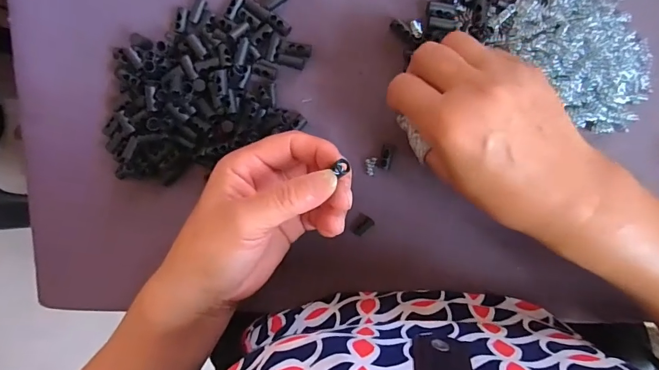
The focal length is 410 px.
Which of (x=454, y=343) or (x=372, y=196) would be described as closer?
(x=454, y=343)

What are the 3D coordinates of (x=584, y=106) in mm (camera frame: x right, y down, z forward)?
(174, -54, 277)

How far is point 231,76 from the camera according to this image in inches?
11.68

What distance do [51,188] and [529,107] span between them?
360 millimetres

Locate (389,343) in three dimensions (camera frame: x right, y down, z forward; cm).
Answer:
(3.4, 8.9, 22.7)

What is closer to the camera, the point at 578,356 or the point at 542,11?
the point at 578,356

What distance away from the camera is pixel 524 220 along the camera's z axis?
0.718 feet

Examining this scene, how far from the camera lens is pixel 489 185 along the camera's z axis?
0.215 metres

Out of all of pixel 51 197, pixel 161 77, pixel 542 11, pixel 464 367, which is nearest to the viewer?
pixel 464 367

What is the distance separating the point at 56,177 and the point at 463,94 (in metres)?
0.323

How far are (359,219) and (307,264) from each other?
2.35 inches

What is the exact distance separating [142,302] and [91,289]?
0.148m

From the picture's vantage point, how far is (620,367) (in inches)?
8.35

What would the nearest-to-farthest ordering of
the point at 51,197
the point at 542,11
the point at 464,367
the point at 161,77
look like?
the point at 464,367
the point at 542,11
the point at 161,77
the point at 51,197

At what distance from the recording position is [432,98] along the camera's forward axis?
221 mm

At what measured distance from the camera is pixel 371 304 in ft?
0.956

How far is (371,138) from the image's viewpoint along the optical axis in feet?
0.989

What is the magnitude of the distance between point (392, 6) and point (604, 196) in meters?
0.184

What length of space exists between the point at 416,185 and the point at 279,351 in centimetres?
14.7

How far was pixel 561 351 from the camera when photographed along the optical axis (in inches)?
8.85

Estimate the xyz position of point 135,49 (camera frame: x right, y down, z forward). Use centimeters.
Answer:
(-14.5, -10.2, 30.3)

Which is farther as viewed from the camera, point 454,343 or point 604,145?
point 604,145

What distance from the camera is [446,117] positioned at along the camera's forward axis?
0.212m
